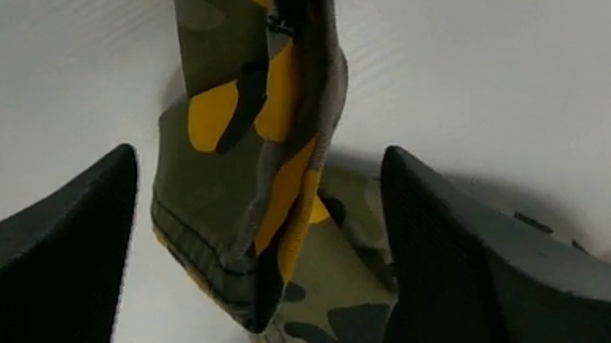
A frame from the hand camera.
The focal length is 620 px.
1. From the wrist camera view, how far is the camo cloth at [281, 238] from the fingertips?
2.9 cm.
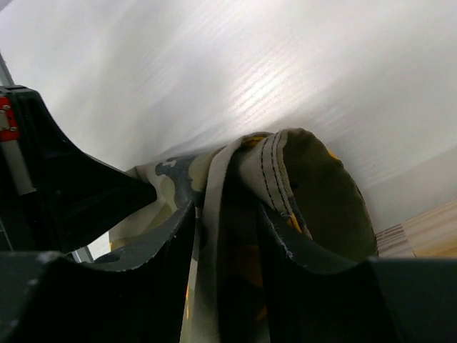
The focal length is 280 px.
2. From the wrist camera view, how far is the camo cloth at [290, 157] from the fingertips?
4.8 cm.
